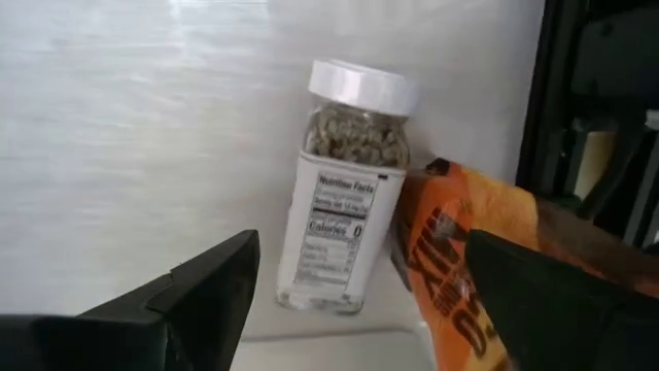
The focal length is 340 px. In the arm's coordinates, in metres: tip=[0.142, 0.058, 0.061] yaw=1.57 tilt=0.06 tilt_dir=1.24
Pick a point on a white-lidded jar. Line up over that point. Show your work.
White-lidded jar: pixel (345, 227)
Where the gripper would land: (356, 212)
Offset right in the picture ≈ -0.004 m
Offset up in the picture ≈ -0.006 m
Picture right, in the arm's axes = (cos(yaw), sin(yaw)) = (cos(1.57), sin(1.57)) = (0.001, 1.000)
Picture up, in the arm's axes = (-sin(yaw), cos(yaw)) = (-1.000, 0.001)
Move = offset right × picture right + offset up × picture up = -0.004 × (0.001, 1.000) + (-0.006) × (-1.000, 0.001) = (0.006, -0.004) m
Goal = tip + move = (0.142, 0.058) + (0.006, -0.004) = (0.148, 0.054) m
Length of the move = √(0.006² + (-0.004)²) = 0.007 m
Already lined up (within 0.02 m)? 0.007 < 0.02, so yes
